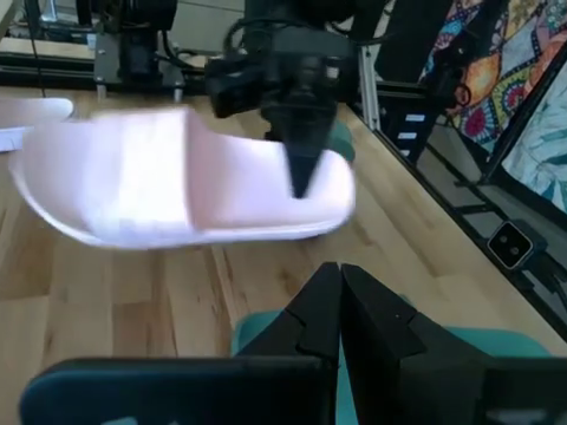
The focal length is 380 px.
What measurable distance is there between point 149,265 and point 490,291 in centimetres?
34.9

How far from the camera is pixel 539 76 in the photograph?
199.2 centimetres

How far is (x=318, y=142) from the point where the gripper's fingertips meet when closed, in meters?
0.216

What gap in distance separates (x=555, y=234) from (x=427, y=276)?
218.7 centimetres

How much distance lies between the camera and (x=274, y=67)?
1.021 feet

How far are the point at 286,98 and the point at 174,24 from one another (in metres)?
0.414

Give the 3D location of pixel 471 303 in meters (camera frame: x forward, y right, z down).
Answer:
(0.379, 0.194, 0.094)

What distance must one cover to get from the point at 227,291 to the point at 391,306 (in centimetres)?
28.1

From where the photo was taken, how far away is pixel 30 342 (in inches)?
10.97

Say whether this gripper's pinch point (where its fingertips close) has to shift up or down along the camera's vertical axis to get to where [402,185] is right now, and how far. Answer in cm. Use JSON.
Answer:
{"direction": "up", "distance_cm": 5.8}

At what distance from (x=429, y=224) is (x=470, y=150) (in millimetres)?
2413

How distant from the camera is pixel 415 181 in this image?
21.61 inches

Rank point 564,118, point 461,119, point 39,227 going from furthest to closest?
point 461,119, point 564,118, point 39,227

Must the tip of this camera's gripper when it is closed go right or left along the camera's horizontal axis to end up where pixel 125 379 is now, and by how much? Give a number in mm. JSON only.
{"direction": "left", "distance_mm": 32}

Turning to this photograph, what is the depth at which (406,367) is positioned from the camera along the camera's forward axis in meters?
0.055

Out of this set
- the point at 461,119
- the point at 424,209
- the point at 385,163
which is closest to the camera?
the point at 424,209

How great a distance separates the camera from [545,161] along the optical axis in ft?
6.708

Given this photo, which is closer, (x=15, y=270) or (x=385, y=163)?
(x=15, y=270)

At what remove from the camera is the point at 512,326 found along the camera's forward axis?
36.4 cm

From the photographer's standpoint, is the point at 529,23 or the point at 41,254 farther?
the point at 529,23

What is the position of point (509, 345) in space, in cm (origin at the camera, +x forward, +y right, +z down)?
(31.3, 19.5, 11.4)

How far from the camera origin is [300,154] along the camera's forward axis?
310 millimetres

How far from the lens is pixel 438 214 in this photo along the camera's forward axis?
494 mm

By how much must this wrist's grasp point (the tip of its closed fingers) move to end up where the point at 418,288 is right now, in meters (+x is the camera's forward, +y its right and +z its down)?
(0.274, 0.121, 0.058)

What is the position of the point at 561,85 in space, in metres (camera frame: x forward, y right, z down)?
(1.883, 1.451, -0.664)

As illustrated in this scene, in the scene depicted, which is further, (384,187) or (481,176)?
(481,176)

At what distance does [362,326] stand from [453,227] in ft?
1.463
